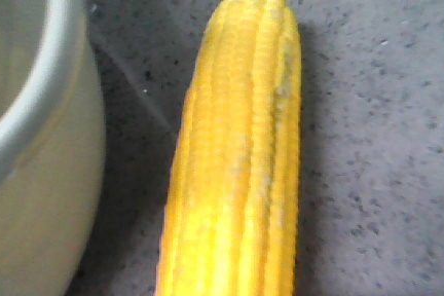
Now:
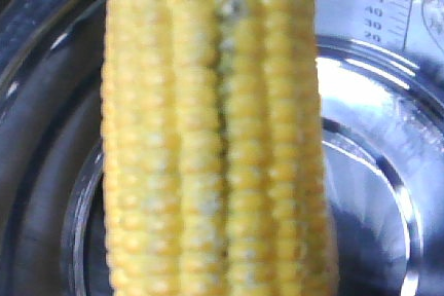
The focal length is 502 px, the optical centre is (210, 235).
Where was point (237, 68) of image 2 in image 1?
moved
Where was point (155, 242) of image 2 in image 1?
moved
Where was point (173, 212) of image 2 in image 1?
moved
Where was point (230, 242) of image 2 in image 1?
moved
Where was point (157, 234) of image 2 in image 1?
moved
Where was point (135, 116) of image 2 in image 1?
moved
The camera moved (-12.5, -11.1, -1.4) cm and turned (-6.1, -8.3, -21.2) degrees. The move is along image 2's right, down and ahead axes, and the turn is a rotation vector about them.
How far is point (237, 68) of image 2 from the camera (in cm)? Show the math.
Match in image 1: it moved, so can't triangulate
Depth by eye ≈ 8.1 cm
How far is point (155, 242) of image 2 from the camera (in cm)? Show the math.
Match in image 1: it moved, so can't triangulate
Depth by eye ≈ 8.3 cm
